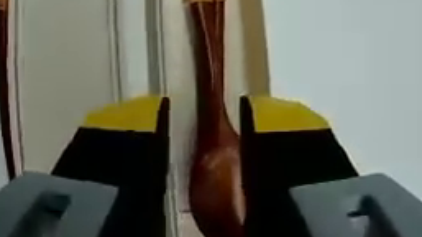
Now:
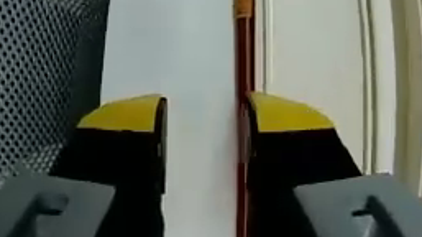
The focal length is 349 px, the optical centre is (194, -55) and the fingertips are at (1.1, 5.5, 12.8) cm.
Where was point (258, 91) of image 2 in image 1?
[11, 76]
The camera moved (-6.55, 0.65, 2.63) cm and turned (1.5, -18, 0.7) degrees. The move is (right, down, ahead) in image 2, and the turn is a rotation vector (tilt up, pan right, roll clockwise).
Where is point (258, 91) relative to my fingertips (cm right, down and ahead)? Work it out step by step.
Same point in image 1: (11, 76)
Lens distortion: too large to triangulate
Estimated depth ≈ 13.4 cm
Right of the camera ≈ 2.6 cm
Down from the camera ≈ 6.1 cm
Offset = (right, down, depth) − fingertips = (2.6, 6.1, 13.4) − (1.1, 5.5, 12.8) = (1.5, 0.6, 0.6) cm
Between the fingers? maybe
